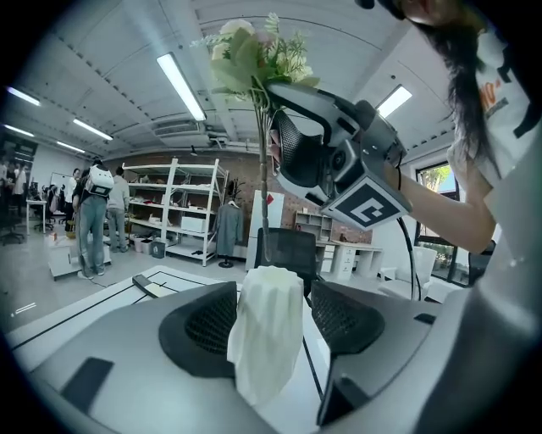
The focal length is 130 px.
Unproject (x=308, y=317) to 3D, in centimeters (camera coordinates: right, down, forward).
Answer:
(10.1, 28.1, 30.5)

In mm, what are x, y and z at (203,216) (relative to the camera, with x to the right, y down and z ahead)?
(-1471, -45, 2533)

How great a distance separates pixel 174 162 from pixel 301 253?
2764mm

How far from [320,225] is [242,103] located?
2.815 meters

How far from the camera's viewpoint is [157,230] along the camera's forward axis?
224.3 centimetres

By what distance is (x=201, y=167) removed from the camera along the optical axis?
6.793ft

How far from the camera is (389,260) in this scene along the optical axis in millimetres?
2310

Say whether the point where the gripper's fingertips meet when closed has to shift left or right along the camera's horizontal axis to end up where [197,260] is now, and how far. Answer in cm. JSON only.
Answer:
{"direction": "left", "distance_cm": 148.1}

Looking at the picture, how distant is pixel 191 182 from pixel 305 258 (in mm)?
2932

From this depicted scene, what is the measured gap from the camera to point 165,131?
6.383ft

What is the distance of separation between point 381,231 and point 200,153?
4.907 meters

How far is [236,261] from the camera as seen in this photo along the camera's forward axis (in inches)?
104.31

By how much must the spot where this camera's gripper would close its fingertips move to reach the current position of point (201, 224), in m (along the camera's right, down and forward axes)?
(-1.236, 0.042, 1.946)

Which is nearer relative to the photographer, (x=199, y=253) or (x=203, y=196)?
(x=199, y=253)

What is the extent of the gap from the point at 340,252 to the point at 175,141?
4.434 metres

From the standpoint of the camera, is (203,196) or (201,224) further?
(203,196)

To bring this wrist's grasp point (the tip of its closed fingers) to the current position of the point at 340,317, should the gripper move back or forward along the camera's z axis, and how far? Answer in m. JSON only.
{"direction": "back", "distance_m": 0.044}

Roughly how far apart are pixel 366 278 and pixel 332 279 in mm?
980

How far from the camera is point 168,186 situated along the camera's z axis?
202.1 cm

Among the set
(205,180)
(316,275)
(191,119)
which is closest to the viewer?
(316,275)

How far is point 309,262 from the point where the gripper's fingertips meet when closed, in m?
0.918

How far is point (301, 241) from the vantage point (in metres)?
0.981

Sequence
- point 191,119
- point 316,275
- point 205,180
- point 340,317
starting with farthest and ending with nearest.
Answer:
1. point 205,180
2. point 191,119
3. point 316,275
4. point 340,317

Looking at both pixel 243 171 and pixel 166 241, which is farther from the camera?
pixel 243 171

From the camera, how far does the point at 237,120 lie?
2.107 metres

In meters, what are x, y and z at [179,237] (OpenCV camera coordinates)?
(-2.061, 0.420, 2.442)

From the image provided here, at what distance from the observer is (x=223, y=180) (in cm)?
265.5
